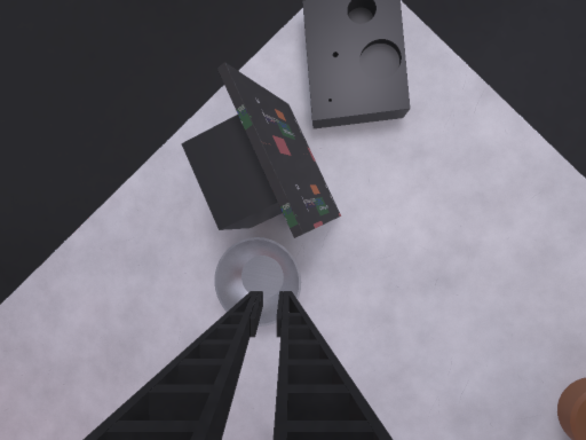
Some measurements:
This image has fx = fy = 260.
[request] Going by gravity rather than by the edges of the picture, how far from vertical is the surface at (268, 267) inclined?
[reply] around 90 degrees
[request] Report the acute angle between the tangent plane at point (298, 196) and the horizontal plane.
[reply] around 70 degrees
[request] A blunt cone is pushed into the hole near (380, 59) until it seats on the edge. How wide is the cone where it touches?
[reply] around 5 centimeters
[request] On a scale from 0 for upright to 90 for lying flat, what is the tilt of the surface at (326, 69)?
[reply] around 90 degrees
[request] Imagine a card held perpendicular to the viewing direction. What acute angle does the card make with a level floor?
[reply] around 7 degrees
